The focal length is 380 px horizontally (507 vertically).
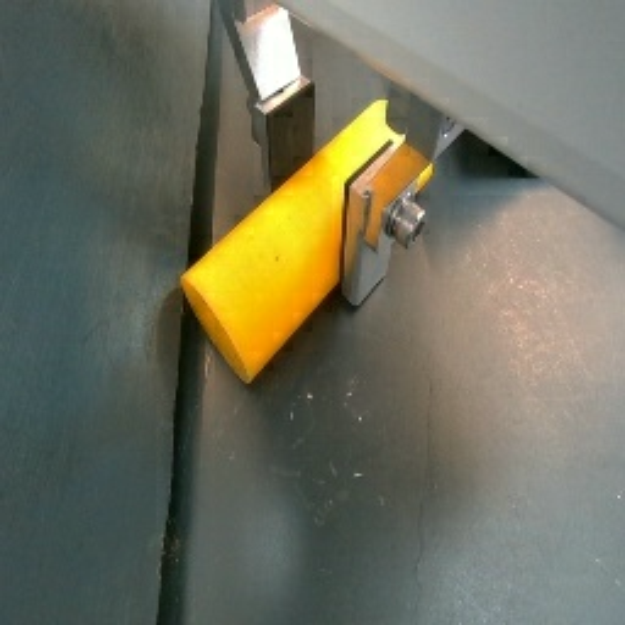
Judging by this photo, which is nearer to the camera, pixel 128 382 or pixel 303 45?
pixel 128 382

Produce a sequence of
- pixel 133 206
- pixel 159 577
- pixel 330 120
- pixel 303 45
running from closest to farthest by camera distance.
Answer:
pixel 159 577 < pixel 133 206 < pixel 330 120 < pixel 303 45

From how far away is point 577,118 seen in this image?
51 mm

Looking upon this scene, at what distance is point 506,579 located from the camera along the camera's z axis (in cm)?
10.2

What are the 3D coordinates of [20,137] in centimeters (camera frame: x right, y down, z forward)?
(-8.0, -3.7, 10.6)

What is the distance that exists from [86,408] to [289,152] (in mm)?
91

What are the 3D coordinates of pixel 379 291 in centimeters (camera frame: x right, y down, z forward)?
(2.8, -0.6, 14.3)

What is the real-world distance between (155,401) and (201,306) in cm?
2.5

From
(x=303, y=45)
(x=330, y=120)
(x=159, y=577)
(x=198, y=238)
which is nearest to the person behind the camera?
(x=159, y=577)

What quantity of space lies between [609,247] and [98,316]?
18.7 centimetres

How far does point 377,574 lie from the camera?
0.338 ft

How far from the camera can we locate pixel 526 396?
0.410 feet

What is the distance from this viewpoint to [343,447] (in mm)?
118

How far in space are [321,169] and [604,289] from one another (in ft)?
0.371

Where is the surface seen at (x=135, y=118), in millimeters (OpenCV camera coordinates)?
(-63, -54, 140)

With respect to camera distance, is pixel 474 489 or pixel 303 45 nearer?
pixel 474 489

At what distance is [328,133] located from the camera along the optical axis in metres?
0.183

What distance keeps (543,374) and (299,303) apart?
0.085 meters

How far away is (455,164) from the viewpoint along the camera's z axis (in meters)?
0.173

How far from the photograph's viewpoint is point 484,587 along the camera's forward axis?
101 millimetres

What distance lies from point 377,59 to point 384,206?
4.1 centimetres

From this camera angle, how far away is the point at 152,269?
0.123 m

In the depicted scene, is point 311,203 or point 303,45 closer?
point 311,203
